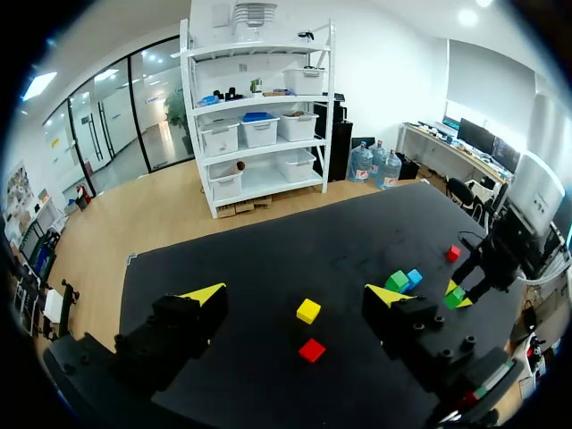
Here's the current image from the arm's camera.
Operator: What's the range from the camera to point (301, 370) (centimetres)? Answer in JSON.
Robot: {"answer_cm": 22.8}
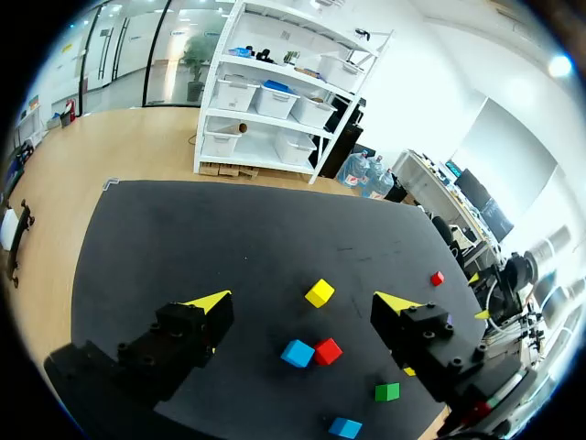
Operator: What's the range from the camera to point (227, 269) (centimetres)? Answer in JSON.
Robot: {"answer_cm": 27.9}
